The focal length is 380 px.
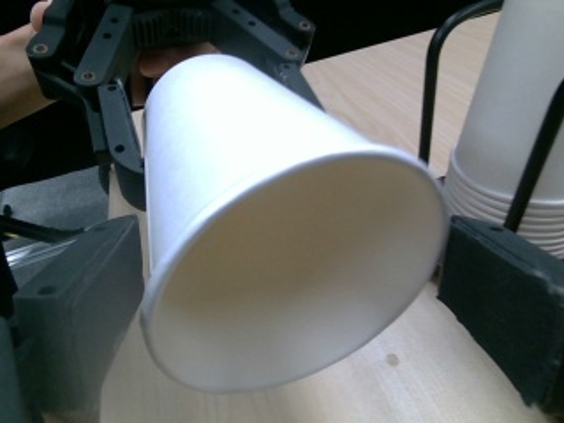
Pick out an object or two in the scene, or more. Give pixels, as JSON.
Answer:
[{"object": "cup", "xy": [281, 245]}]

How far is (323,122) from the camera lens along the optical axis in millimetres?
80

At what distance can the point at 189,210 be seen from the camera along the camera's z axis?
66mm

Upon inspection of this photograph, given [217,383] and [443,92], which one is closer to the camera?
[217,383]

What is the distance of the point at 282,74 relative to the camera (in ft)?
0.504

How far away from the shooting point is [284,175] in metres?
0.063

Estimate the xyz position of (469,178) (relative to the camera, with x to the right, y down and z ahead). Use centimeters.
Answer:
(9.9, -1.7, 21.0)

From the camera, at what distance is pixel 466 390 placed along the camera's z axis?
7.16 inches

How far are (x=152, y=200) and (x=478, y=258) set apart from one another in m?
0.072

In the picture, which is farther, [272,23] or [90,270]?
[272,23]

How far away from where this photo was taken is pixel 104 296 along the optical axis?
0.069 metres

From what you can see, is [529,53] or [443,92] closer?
[529,53]

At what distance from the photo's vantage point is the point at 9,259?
1269mm

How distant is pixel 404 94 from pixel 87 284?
1.335ft

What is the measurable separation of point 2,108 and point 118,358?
23.4 centimetres

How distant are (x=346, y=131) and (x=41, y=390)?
7.1cm

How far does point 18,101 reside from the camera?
11.67 inches

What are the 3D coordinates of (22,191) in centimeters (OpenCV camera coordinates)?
(-116.4, -9.1, 163.1)
